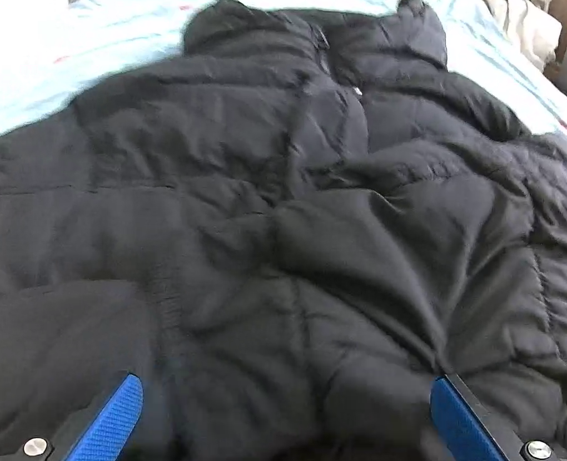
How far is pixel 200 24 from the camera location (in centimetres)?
34.1

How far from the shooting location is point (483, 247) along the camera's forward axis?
0.451 feet

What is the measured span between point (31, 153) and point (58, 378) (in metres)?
0.202

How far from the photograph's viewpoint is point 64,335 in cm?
11.9

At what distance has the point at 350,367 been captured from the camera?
0.377ft

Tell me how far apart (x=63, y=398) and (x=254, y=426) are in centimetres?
7.8

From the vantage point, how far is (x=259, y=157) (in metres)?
0.215

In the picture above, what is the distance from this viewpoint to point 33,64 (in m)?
0.472

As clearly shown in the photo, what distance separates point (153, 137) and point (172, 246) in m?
0.111

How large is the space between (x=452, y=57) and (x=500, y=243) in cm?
54.7

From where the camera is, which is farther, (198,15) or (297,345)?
(198,15)

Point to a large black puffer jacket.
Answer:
(278, 208)

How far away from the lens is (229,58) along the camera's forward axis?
279mm

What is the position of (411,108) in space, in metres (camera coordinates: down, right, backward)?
(-0.104, 0.105, -0.258)

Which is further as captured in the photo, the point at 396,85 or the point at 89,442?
the point at 396,85

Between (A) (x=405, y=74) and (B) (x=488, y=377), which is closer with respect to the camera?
(B) (x=488, y=377)

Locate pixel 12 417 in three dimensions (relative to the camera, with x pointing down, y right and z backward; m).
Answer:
(0.073, -0.115, -0.092)

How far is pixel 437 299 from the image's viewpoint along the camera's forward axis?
13.4 centimetres
